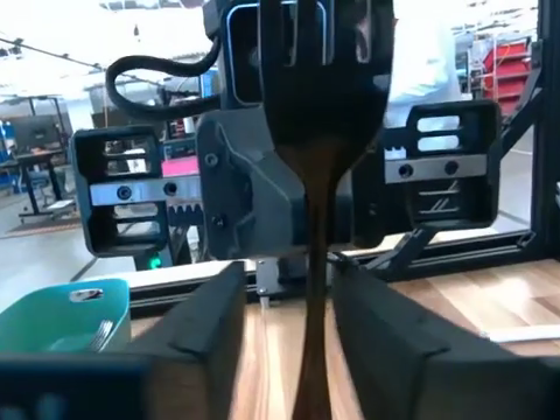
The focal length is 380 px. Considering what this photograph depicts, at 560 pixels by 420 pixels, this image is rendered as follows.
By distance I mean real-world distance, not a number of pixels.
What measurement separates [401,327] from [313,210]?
37 millimetres

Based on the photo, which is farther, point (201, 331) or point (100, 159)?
point (100, 159)

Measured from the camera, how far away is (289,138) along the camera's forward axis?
0.091 m

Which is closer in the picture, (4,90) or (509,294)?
(509,294)

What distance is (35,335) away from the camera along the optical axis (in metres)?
0.465

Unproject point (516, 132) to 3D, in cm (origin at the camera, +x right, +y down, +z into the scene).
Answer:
(31.0, -10.2, 51.2)

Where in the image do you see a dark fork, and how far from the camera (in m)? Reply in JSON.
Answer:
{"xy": [321, 140], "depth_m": 0.090}

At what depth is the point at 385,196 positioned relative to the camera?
17.7 cm

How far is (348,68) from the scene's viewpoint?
8.5cm

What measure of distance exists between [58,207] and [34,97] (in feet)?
4.898

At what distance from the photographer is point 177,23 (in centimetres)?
488.0

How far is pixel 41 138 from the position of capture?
485.3 cm

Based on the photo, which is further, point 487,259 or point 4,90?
point 4,90

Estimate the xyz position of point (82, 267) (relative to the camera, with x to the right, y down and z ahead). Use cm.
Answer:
(-169.4, 49.5, 312.8)

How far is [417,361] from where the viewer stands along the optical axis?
0.062m

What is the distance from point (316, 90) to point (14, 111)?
5.928 m

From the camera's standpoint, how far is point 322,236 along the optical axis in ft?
0.326
